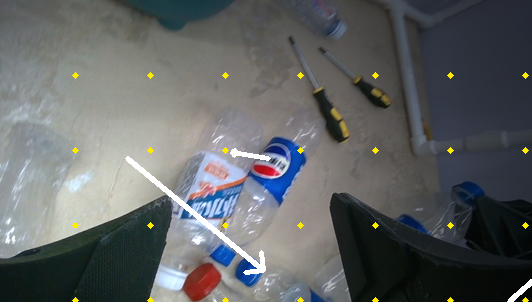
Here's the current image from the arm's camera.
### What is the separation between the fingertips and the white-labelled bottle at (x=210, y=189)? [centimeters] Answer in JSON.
{"estimate_cm": 13.5}

